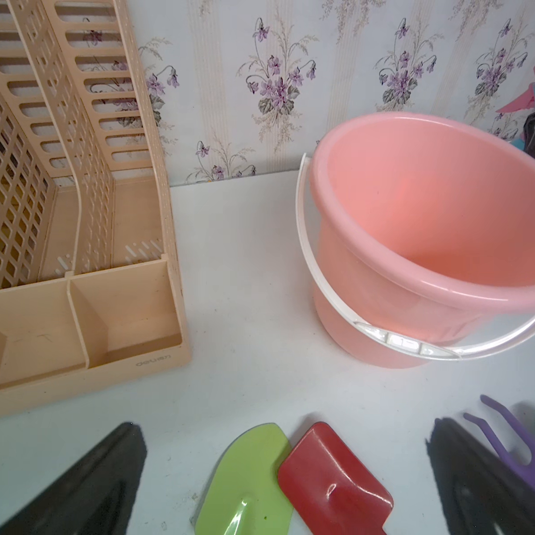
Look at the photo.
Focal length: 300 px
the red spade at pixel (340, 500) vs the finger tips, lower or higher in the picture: lower
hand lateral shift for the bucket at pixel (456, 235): right: 0.190 m
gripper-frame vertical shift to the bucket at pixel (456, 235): down: 0.038 m
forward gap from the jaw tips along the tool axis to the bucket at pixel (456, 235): 0.254 m
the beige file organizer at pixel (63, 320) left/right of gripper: left
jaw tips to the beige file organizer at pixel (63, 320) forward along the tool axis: 0.172 m
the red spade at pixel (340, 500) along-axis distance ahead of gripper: 0.079 m
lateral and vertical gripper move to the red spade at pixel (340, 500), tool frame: right: 0.044 m / down: 0.193 m
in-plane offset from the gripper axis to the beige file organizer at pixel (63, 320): left: 0.215 m / down: 0.087 m
